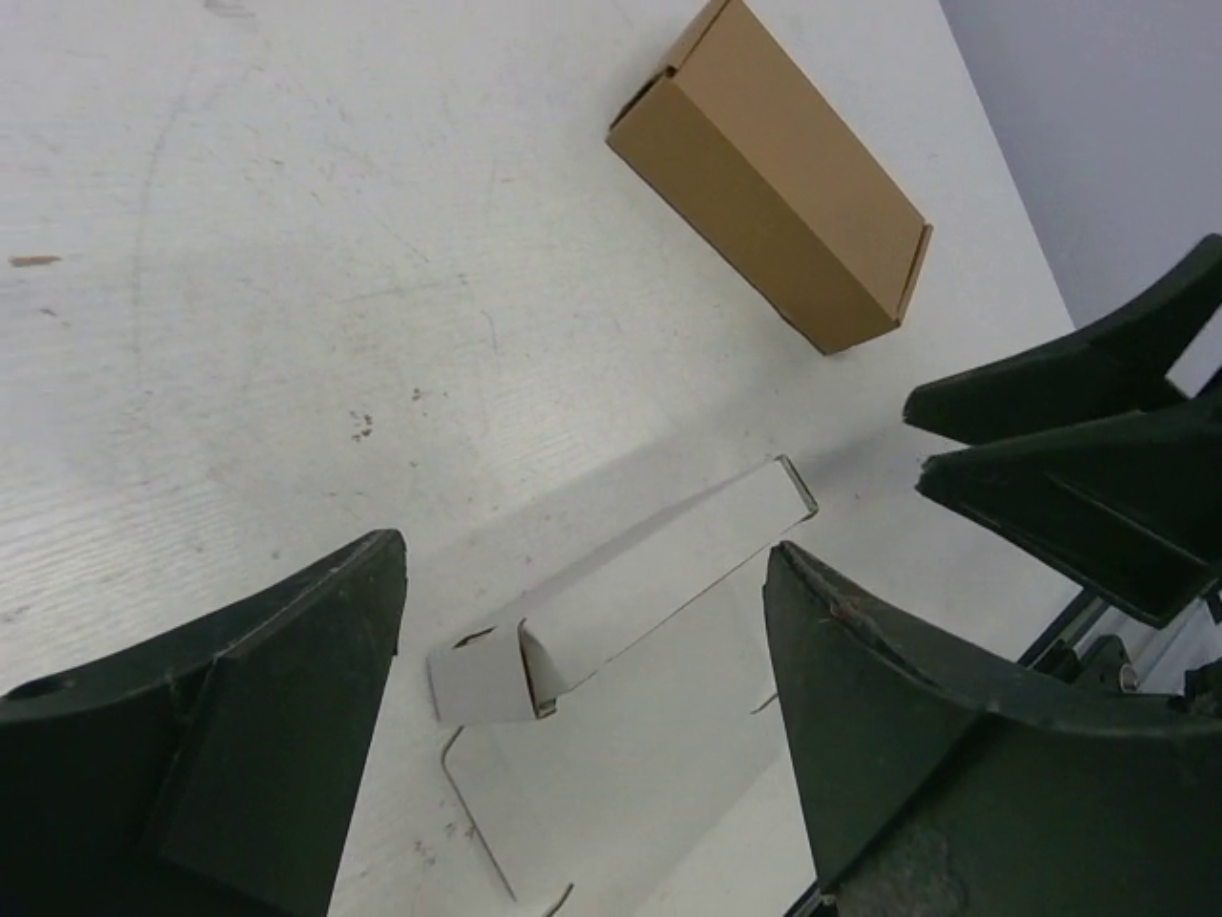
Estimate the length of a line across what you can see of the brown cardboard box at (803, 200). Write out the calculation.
Actual size ~ 18.1 cm
Edges: (663, 59), (906, 303)
Size in the image = sqrt((906 - 663)**2 + (303 - 59)**2) = 344 px
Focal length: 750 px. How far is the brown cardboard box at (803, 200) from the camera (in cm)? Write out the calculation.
Distance = focal length * actual size / size in the image = 750 * 18.1 / 344 = 39.5 cm
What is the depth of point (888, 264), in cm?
41.1
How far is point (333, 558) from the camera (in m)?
0.127
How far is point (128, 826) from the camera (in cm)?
6.6
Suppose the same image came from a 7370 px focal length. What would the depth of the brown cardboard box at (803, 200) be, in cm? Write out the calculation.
Distance = focal length * actual size / size in the image = 7370 * 18.1 / 344 = 387.8 cm
